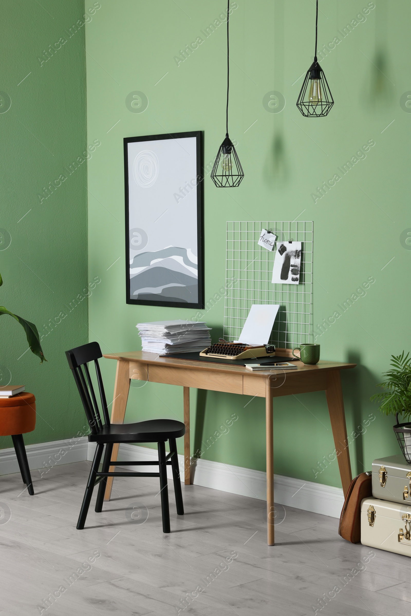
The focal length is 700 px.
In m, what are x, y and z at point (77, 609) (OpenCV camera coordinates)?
(-0.43, 1.03, 2.38)

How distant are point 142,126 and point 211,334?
1.34 meters

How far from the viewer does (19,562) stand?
9.16 ft

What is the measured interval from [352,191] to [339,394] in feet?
3.11

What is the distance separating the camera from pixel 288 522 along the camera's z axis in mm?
3283

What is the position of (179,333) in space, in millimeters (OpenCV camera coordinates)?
(-135, 131, 3631)

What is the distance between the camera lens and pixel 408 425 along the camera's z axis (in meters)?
2.94

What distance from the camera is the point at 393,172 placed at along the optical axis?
309 centimetres

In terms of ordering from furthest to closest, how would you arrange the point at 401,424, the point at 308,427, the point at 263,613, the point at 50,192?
the point at 50,192 → the point at 308,427 → the point at 401,424 → the point at 263,613

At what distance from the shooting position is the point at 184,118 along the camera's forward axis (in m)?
3.97

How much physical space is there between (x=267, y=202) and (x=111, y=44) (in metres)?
1.63

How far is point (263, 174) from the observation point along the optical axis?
3.62 metres

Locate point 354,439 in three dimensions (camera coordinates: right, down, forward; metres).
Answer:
(0.70, 0.62, 3.28)

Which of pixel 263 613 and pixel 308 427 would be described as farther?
pixel 308 427

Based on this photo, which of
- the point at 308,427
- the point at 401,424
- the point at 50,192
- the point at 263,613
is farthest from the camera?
the point at 50,192

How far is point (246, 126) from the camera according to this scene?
3.67 m

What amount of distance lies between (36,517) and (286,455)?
128cm

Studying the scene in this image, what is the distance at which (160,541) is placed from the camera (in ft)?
9.94

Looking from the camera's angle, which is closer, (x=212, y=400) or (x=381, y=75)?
(x=381, y=75)

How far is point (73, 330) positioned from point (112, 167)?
1.08 metres

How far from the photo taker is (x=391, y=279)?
10.3 feet

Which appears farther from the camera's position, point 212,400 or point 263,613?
point 212,400

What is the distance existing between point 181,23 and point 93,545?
9.31 ft
